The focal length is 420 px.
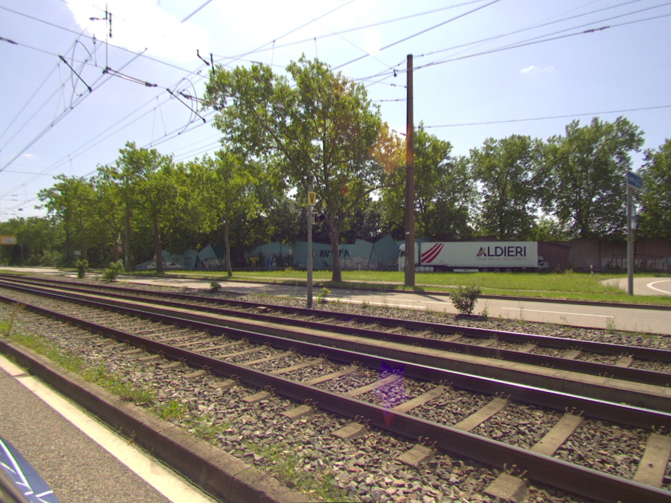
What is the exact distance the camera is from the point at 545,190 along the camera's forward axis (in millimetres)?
51006

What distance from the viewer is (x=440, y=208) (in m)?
55.8

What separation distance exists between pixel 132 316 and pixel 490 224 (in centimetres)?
4819

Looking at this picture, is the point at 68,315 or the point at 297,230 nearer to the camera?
the point at 68,315

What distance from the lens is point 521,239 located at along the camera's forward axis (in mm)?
58520

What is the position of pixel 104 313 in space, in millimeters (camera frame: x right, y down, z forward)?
(-6516, 1702, 11915)

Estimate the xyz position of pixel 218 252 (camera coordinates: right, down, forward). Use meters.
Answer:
(-18.89, 0.21, 67.80)

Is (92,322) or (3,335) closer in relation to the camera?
(3,335)

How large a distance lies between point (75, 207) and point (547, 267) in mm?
55342

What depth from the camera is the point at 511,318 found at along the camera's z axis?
10296 mm

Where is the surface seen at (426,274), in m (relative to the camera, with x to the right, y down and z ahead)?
(11.44, 2.77, 52.18)

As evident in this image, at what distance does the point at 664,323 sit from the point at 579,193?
169ft

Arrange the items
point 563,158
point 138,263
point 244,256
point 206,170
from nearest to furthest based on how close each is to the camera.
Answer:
point 206,170
point 563,158
point 244,256
point 138,263

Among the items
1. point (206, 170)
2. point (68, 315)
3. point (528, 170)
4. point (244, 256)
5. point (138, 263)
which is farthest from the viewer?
point (138, 263)

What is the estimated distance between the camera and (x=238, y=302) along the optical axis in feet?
47.2

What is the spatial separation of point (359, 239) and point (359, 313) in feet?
168

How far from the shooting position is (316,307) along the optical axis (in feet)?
40.6

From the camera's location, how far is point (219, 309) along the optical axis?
42.6 feet

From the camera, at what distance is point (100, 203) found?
156ft

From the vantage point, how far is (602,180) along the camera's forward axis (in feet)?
161

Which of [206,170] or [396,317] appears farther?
[206,170]

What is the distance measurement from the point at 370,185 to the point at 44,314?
16.9 metres

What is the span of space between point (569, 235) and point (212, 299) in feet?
169
